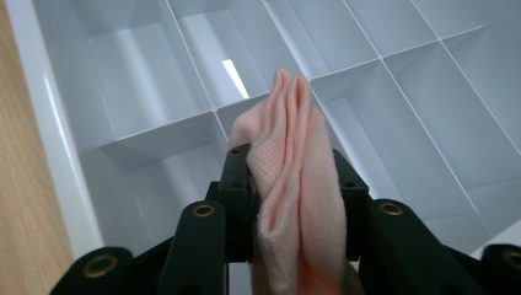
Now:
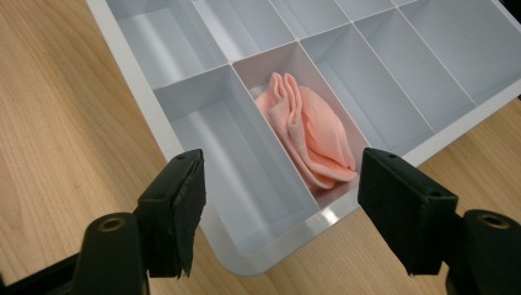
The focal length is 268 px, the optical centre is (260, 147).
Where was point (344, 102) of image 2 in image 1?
[362, 151]
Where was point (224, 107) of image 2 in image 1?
[211, 152]
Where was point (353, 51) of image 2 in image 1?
[378, 92]
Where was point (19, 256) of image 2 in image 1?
out of view
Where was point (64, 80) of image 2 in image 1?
[22, 107]
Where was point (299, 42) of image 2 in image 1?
[309, 83]
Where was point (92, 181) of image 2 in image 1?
[35, 240]
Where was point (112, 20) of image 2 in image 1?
[46, 55]
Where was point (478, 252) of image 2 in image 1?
on the gripper
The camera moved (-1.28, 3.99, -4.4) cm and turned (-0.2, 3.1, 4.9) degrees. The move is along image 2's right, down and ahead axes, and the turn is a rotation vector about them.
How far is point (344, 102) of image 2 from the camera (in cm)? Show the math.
Match in image 1: (362, 151)
Lens distortion: small
With the camera's turn undone = (362, 151) rotated by (0.2, -3.1, -4.9) degrees = (346, 142)
Disparity in y = 142 - 102 = 40 px
Pixels from centre = 142 - 147 = -5 px
Depth = (focal length · move down - pixels from centre · move ahead) / disparity = (268 · 3.99 - (-5) · (-4.4)) / 40 = (1069.32 - 22) / 40 = 1047.32 / 40 = 26.2 cm
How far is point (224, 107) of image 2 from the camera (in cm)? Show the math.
Match in image 1: (211, 152)
Lens distortion: small
With the camera's turn undone = (211, 152) rotated by (0.2, -3.1, -4.9) degrees = (196, 156)
Disparity in y = 156 - 107 = 49 px
Pixels from centre = 156 - 147 = 9 px
Depth = (focal length · move down - pixels from centre · move ahead) / disparity = (268 · 3.99 - 9 · (-4.4)) / 49 = (1069.32 - (-39.6)) / 49 = 1108.92 / 49 = 22.6 cm
